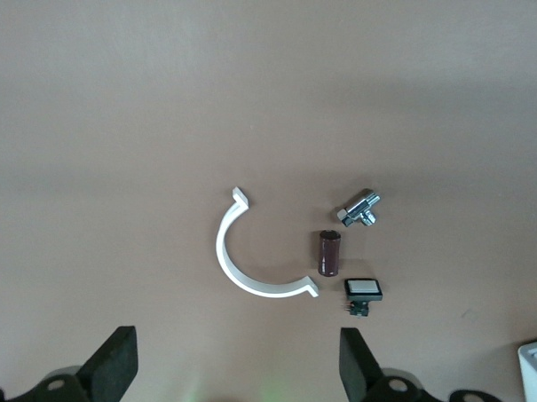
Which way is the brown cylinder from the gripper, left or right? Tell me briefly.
right
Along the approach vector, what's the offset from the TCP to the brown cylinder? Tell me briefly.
30.8 cm more.
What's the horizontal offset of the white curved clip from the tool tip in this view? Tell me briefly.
Maybe 2.2 cm right.
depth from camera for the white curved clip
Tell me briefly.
Estimated at 51.7 cm.
